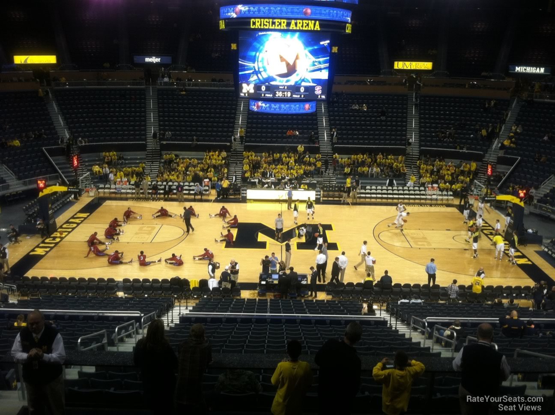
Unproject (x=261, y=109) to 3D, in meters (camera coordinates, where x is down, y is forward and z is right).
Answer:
(-5.61, 31.05, -0.94)

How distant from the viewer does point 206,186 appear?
35.8 metres

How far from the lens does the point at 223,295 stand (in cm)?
1997

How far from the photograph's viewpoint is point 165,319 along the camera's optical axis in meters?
16.7

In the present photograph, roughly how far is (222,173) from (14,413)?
31.9 m

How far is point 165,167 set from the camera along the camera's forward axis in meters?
38.8

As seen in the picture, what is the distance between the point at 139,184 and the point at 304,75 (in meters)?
13.1

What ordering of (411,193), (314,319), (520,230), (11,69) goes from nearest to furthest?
(314,319), (520,230), (411,193), (11,69)

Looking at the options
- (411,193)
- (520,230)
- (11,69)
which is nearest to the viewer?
(520,230)

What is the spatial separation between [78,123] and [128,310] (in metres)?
29.6

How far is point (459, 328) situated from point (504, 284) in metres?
10.7

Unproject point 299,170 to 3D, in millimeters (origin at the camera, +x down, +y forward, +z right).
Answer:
(-2593, 37938, 1514)

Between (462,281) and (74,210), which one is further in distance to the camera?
(74,210)

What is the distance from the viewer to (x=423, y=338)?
13.9 metres

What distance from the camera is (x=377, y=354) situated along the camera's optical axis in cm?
884

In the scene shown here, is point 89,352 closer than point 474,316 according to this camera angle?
Yes

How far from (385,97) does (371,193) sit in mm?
13152

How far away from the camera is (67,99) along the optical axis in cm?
4244

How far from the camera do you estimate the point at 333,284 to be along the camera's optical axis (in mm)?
20719

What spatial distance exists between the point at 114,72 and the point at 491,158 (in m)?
32.1

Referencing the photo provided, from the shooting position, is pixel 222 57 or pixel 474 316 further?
pixel 222 57

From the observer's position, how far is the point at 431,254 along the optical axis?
2575 centimetres

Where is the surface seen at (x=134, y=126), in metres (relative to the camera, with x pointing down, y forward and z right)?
(-6.36, 42.47, -11.19)
